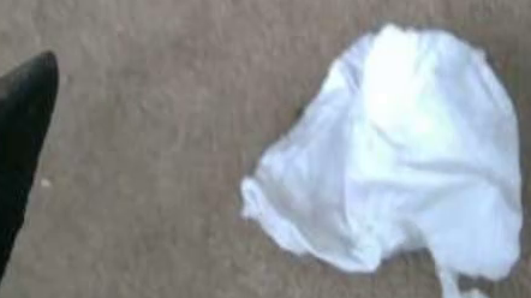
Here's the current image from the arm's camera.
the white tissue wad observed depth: 211 mm.
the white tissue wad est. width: 84 mm.
